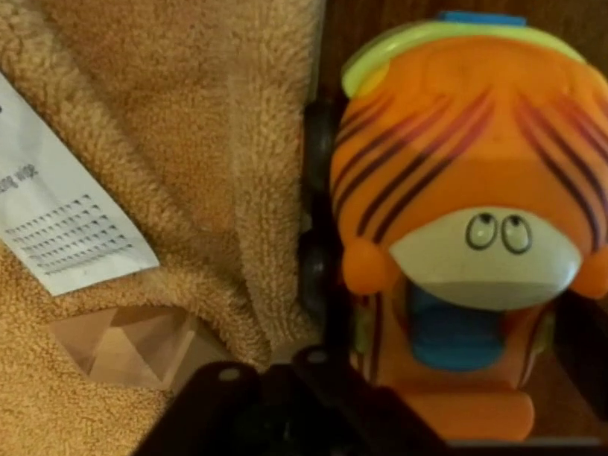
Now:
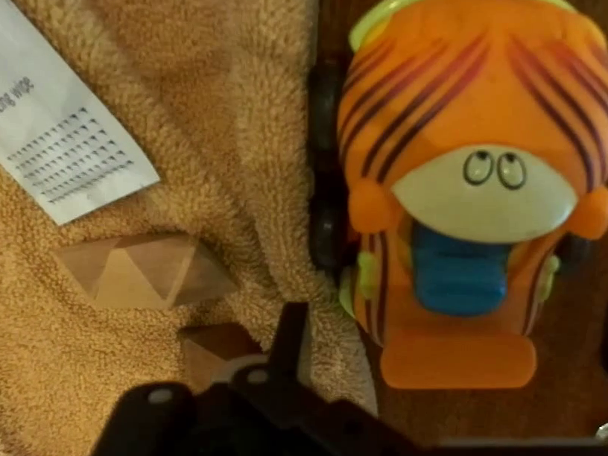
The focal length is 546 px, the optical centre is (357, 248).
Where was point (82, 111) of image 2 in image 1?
[85, 197]
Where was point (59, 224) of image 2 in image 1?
[54, 295]
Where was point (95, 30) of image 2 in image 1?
[102, 121]
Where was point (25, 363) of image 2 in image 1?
[10, 428]
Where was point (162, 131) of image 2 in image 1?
[163, 216]
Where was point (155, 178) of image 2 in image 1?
[154, 262]
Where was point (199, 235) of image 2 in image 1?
[196, 313]
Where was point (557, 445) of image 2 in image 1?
on the gripper
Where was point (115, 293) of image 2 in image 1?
[108, 371]
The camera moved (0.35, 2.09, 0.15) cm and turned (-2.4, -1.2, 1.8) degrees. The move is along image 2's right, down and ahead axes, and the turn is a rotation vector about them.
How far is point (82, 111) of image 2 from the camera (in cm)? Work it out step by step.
In image 1: (85, 197)
Lens distortion: small
With the camera's turn undone = (85, 197) rotated by (2.4, 1.2, -1.8) degrees = (96, 183)
Parallax in y = 183 − 111 = 72 px
Pixels from centre = 183 − 248 = -65 px
Depth = (focal length × move down − pixels from centre × move ahead) / parallax = (546 × 2.09 − (-65) × 0.15) / 72 = (1141.14 − (-9.75)) / 72 = 1150.89 / 72 = 16.0 cm
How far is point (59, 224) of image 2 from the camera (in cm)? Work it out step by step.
In image 1: (54, 295)
Lens distortion: small
With the camera's turn undone = (54, 295) rotated by (2.4, 1.2, -1.8) degrees = (71, 281)
Parallax in y = 281 − 224 = 57 px
Pixels from centre = 281 − 248 = 33 px
Depth = (focal length × move down − pixels from centre × move ahead) / parallax = (546 × 2.09 − 33 × 0.15) / 57 = (1141.14 − 4.95) / 57 = 1136.19 / 57 = 19.9 cm
